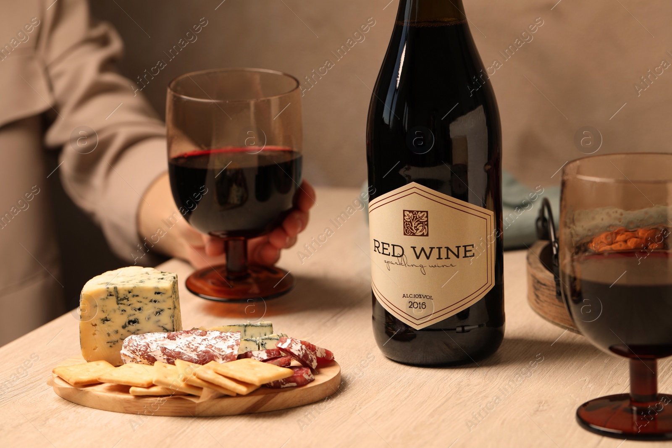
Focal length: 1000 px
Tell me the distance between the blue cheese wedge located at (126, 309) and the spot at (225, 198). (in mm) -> Approx. 125 millimeters
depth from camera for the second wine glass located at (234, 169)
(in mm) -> Approx. 687 millimeters
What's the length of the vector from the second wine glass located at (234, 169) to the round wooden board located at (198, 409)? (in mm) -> Approx. 200 millimeters
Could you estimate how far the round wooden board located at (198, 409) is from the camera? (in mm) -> Approx. 544 millimeters
